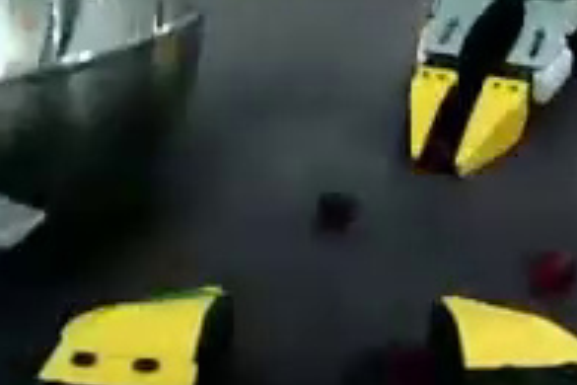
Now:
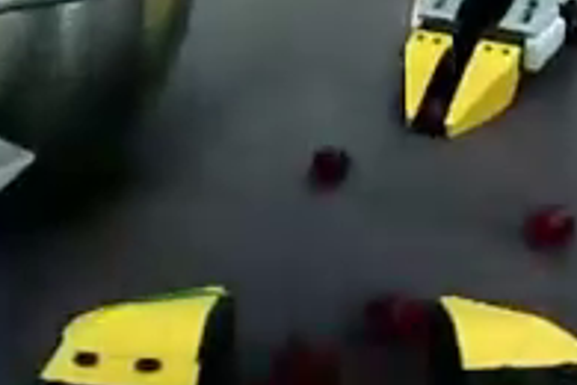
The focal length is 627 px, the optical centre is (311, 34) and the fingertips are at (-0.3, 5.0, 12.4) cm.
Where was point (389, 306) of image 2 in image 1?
[395, 352]
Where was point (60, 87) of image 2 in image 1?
[72, 134]
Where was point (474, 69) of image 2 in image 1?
[483, 107]
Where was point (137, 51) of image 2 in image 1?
[146, 99]
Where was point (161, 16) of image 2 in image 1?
[168, 69]
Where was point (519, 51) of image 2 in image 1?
[527, 86]
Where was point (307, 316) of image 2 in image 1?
[316, 361]
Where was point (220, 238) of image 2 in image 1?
[230, 281]
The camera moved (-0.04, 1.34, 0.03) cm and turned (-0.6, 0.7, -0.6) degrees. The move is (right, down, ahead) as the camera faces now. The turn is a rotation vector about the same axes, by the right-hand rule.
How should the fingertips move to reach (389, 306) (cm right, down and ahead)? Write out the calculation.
Same point in image 1: (395, 352)
Lens distortion: too large to triangulate
Depth by eye ≈ 15.5 cm
Right of the camera ≈ 2.1 cm
Down from the camera ≈ 7.2 cm
From the fingertips = (right, down, depth) - fingertips = (2.1, 7.2, 15.5) - (-0.3, 5.0, 12.4) = (2.4, 2.2, 3.1) cm
Between the fingers? no
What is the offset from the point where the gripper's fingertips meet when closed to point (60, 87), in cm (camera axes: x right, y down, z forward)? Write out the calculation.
Same point in image 1: (72, 134)
Lens distortion: too large to triangulate
Depth by eye ≈ 15.9 cm
Right of the camera ≈ -6.8 cm
Down from the camera ≈ 1.4 cm
From the fingertips = (right, down, depth) - fingertips = (-6.8, 1.4, 15.9) - (-0.3, 5.0, 12.4) = (-6.5, -3.6, 3.5) cm
Between the fingers? no
